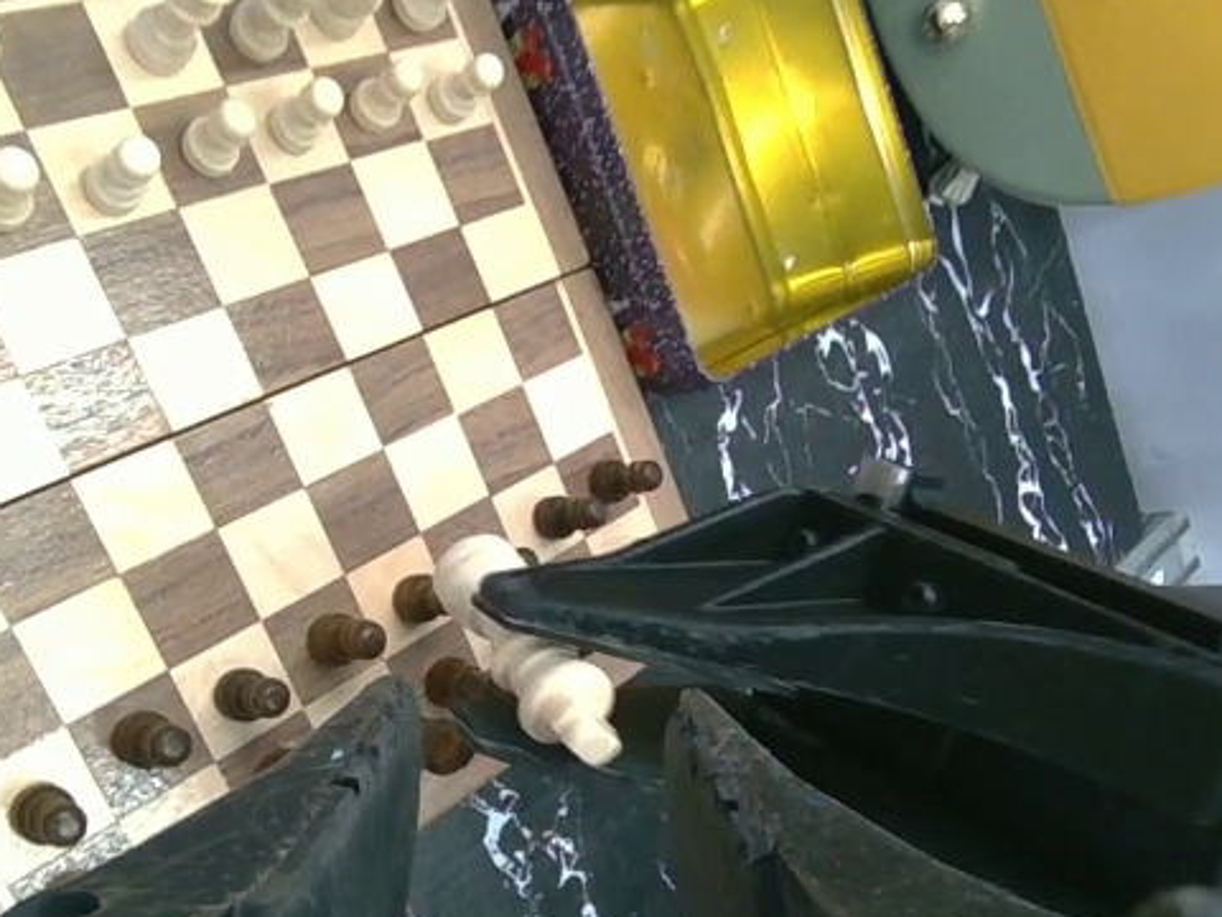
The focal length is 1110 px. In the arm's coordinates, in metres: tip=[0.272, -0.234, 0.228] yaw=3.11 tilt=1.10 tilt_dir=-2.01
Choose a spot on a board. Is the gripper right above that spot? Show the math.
Board: pixel (24, 475)
Spot straight below the gripper: (111, 685)
Error right in the image ≈ -0.025 m
Error up in the image ≈ 0.055 m
Image right, in the arm's axes = (cos(yaw), sin(yaw)) = (cos(3.11), sin(3.11)) = (-1.000, 0.032)
Image up, in the arm's axes = (-sin(yaw), cos(yaw)) = (-0.032, -1.000)
Move = error right * image right + error up * image up = -0.025 * (-1.000, 0.032) + 0.055 * (-0.032, -1.000) = (0.023, -0.056) m
Target = tip + move = (0.272, -0.234) + (0.023, -0.056) = (0.295, -0.290) m
Length of the move = sqrt(0.023^2 + (-0.056)^2) = 0.061 m
Lined up (within 0.02 m)? 0.061 >= 0.02, so no
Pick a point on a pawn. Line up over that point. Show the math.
Pawn: pixel (347, 640)
Spot straight below the gripper: (111, 685)
Error right in the image ≈ 0.060 m
Error up in the image ≈ 0.013 m
Image right, in the arm's axes = (cos(yaw), sin(yaw)) = (cos(3.11), sin(3.11)) = (-1.000, 0.032)
Image up, in the arm's axes = (-sin(yaw), cos(yaw)) = (-0.032, -1.000)
Move = error right * image right + error up * image up = 0.060 * (-1.000, 0.032) + 0.013 * (-0.032, -1.000) = (-0.060, -0.011) m
Target = tip + move = (0.272, -0.234) + (-0.060, -0.011) = (0.212, -0.245) m
Length of the move = sqrt((-0.060)^2 + (-0.011)^2) = 0.061 m
Lined up before moving (within 0.02 m)? 0.061 >= 0.02, so no
